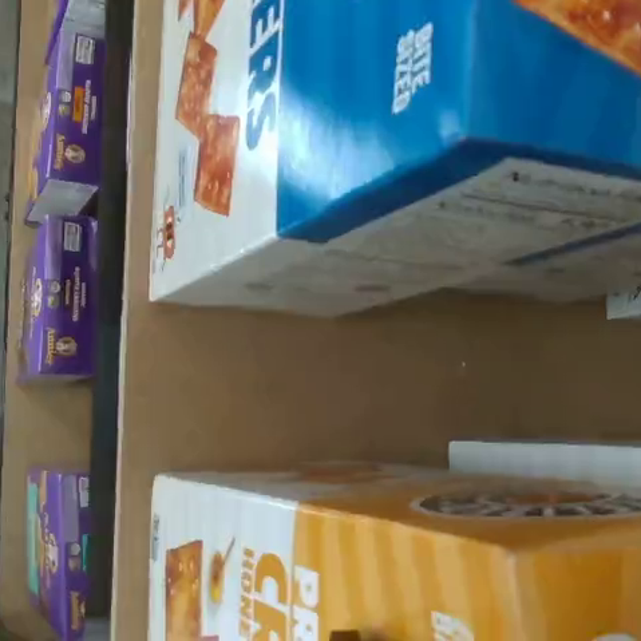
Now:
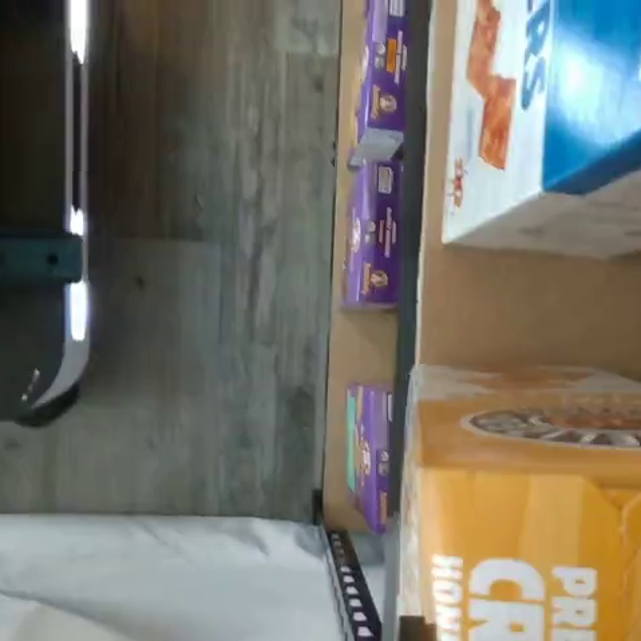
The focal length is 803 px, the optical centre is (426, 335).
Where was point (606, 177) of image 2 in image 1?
[352, 222]
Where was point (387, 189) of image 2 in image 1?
[75, 247]
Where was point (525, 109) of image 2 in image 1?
[252, 148]
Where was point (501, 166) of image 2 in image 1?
[223, 211]
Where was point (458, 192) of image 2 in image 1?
[169, 242]
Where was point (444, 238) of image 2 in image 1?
[153, 295]
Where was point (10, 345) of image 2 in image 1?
out of view
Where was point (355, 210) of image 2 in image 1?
[35, 271]
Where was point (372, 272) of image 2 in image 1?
[57, 339]
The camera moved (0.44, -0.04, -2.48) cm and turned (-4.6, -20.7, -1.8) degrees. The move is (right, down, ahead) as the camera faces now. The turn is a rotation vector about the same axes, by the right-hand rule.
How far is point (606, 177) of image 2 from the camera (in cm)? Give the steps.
Same point in image 1: (352, 222)
Lens distortion: small
Without the rotation = (352, 222) rotated by (4.6, 20.7, 1.8) degrees = (654, 152)
Disparity in x = 654 - 606 = 48 px
Pixels from centre = 654 - 426 = 228 px
Depth = (focal length · move right - pixels from centre · move ahead) / disparity = (803 · 0.44 - 228 · (-2.48)) / 48 = (353.32 - (-565.44)) / 48 = 918.76 / 48 = 19.1 cm
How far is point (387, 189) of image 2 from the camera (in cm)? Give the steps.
Same point in image 1: (75, 247)
Lens distortion: small
Without the rotation = (75, 247) rotated by (4.6, 20.7, 1.8) degrees = (387, 185)
Disparity in y = 185 - 189 = -4 px, too small to triangulate
Depth by eye ≈ 79.3 cm
